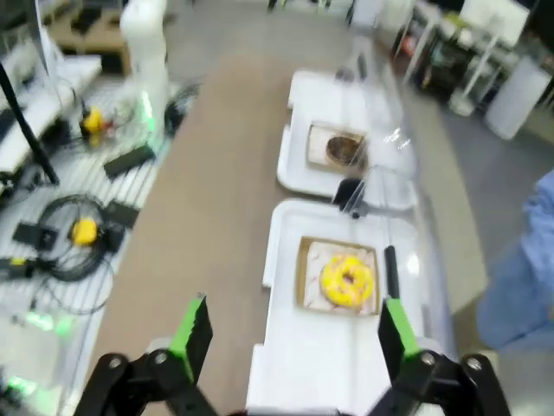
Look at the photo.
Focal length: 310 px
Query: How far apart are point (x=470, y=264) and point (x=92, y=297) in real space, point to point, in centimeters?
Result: 191.2 centimeters
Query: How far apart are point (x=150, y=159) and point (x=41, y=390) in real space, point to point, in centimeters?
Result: 67.2 centimeters
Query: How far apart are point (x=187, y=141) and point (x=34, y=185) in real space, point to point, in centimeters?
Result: 45.4 centimeters
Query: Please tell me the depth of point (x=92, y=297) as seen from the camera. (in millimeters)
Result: 604 millimeters
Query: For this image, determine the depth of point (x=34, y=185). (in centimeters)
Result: 66.0 centimeters
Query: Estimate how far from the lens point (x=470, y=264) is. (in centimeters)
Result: 165.5 centimeters
